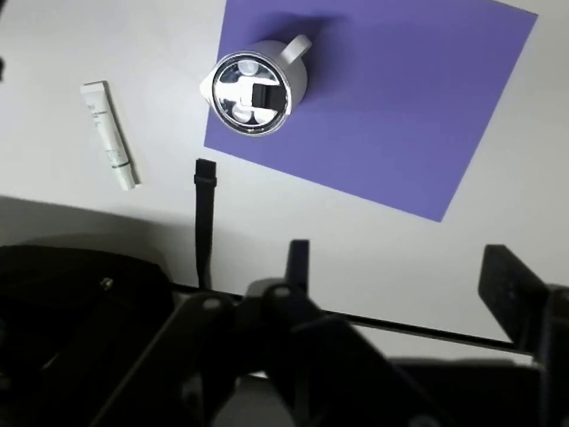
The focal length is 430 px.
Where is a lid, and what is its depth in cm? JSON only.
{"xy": [249, 88], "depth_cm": 44.0}
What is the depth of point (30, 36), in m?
0.542
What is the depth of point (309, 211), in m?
0.602
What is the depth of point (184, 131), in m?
0.572
